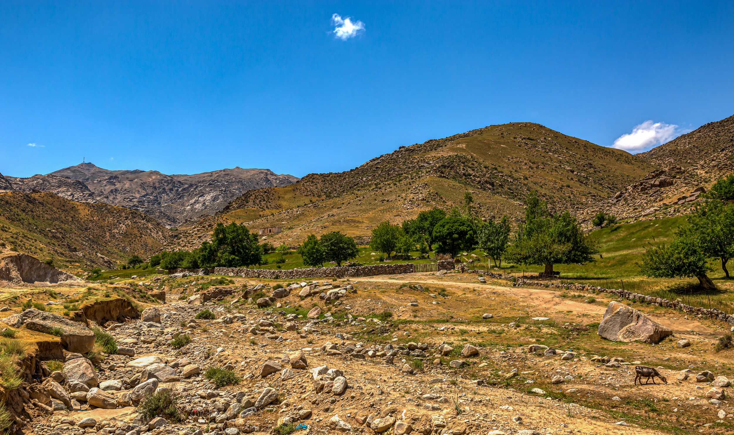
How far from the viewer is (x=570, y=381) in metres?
11.7

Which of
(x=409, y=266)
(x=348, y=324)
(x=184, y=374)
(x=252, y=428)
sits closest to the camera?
(x=252, y=428)

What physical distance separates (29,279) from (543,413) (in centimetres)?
3674

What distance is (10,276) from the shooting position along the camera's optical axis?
2720 cm

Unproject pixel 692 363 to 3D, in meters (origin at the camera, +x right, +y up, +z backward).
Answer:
(10.86, -4.86, -12.66)

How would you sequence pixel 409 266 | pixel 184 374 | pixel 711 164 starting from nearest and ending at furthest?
1. pixel 184 374
2. pixel 409 266
3. pixel 711 164

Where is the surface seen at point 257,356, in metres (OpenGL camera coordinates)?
(-4.14, -5.27, -14.37)

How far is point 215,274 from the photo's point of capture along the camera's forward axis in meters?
50.8

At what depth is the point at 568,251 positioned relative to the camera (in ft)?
117

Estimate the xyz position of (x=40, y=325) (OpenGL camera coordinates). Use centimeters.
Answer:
(-1122, -373, -1308)

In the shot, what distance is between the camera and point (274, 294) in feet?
94.2

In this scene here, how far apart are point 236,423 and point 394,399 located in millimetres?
3989

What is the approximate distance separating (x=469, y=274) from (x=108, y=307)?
30.9 m

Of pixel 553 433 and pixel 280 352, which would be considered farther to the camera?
pixel 280 352

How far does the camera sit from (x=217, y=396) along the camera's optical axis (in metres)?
11.1

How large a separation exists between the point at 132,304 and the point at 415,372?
19983 millimetres

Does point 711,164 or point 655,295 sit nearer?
point 655,295

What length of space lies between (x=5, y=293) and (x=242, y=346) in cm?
1341

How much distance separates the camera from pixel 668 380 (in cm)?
1107

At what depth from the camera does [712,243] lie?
2742 centimetres

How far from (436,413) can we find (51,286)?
29654 mm

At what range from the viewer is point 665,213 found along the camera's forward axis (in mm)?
58531

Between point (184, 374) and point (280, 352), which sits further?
point (280, 352)
